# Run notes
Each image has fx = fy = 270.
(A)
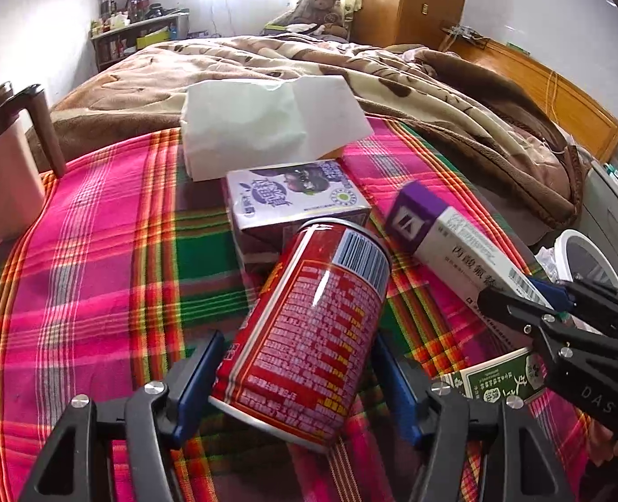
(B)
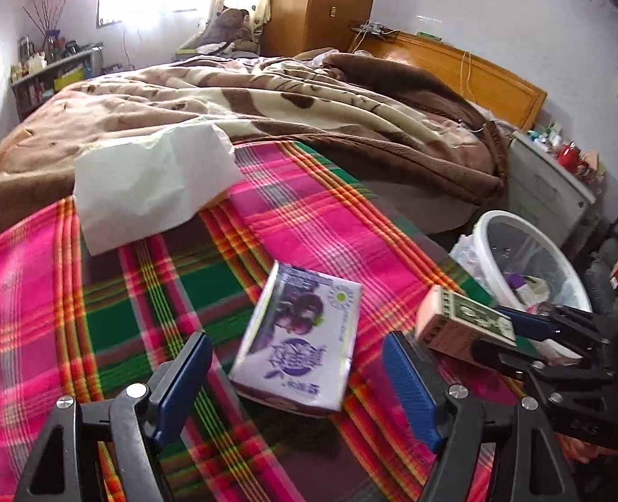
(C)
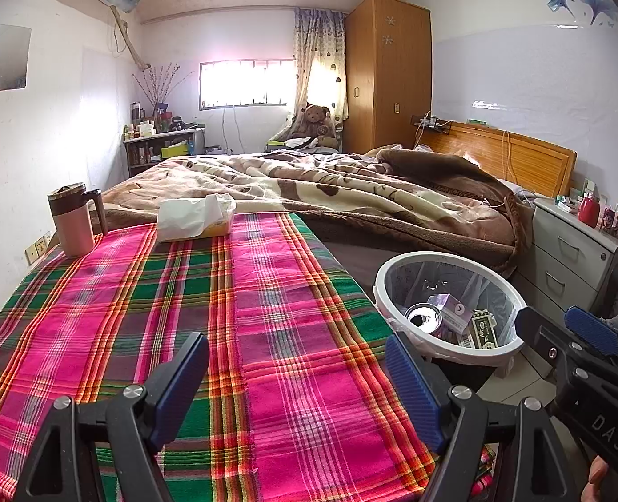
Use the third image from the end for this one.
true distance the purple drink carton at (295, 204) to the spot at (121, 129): 376 mm.
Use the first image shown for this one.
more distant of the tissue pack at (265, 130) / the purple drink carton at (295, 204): The tissue pack.
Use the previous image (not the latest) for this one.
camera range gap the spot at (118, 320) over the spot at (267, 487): 45 mm.
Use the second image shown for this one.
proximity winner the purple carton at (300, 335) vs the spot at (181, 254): The purple carton at (300, 335).
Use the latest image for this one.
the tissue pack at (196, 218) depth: 440 mm.
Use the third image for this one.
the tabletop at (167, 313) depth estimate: 286 mm.
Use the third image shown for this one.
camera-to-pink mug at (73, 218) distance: 365 mm.
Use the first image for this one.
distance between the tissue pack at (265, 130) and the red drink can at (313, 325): 147 mm.
